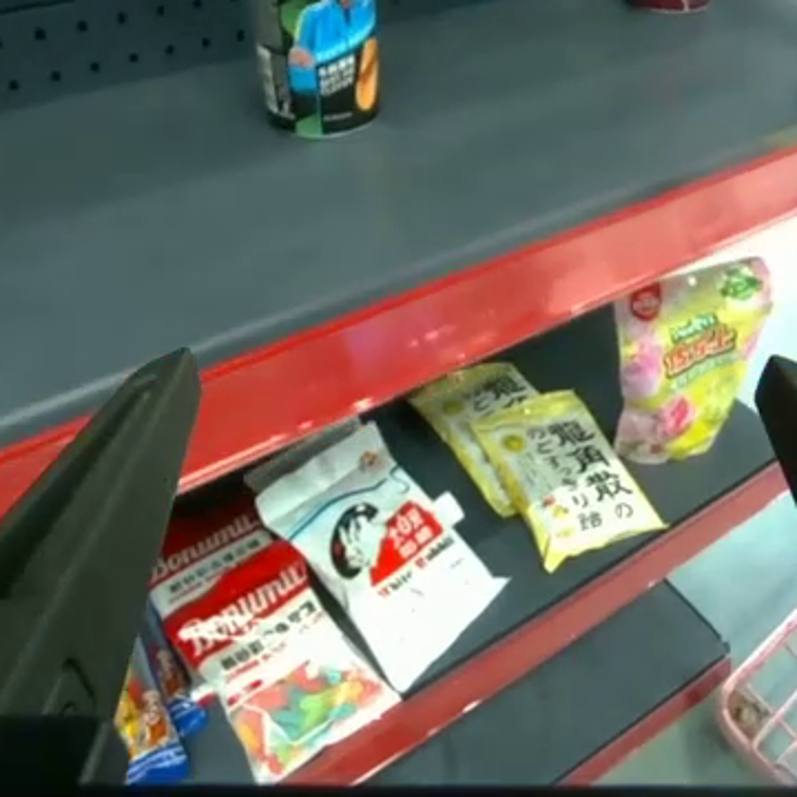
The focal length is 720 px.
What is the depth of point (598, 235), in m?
0.338
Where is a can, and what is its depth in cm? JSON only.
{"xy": [319, 45], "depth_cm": 37.2}
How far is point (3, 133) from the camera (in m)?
0.427
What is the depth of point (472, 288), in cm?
31.4
